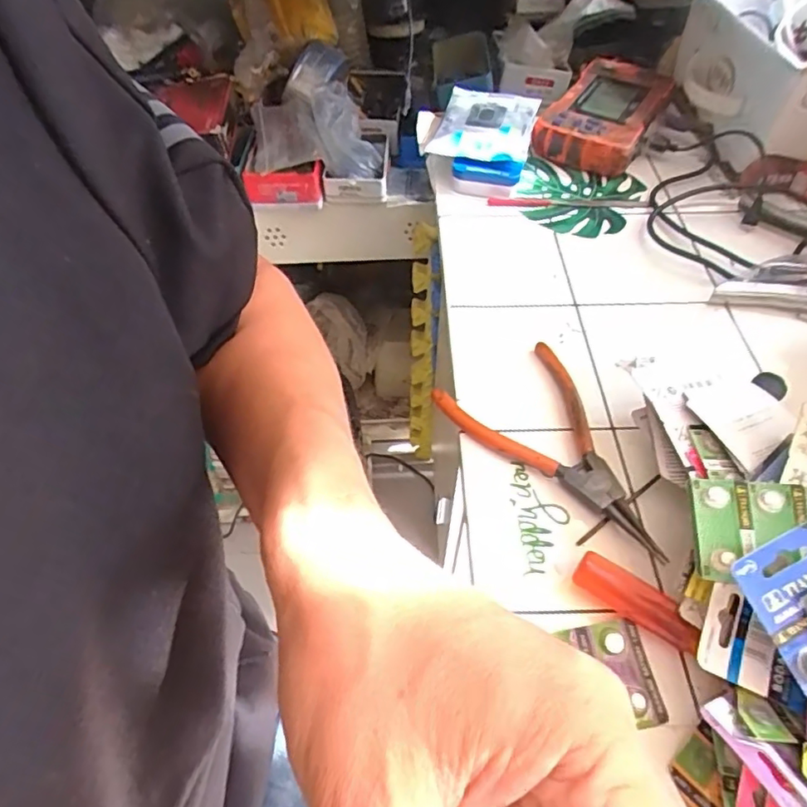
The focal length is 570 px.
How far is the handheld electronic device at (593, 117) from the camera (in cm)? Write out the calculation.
Edges: (628, 62), (562, 167)
Real size across the view ≈ 12.7 cm
Apparent size = √((628 - 562)² + (167 - 62)²) = 124 px
Depth = focal length · real size / apparent size = 570 · 12.7 / 124 = 58.4 cm
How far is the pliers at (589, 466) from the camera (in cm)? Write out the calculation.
Edges: (433, 402), (663, 553)
Real size across the view ≈ 17.8 cm
Apparent size = √((663 - 433)² + (553 - 402)²) = 275 px
Depth = focal length · real size / apparent size = 570 · 17.8 / 275 = 36.9 cm
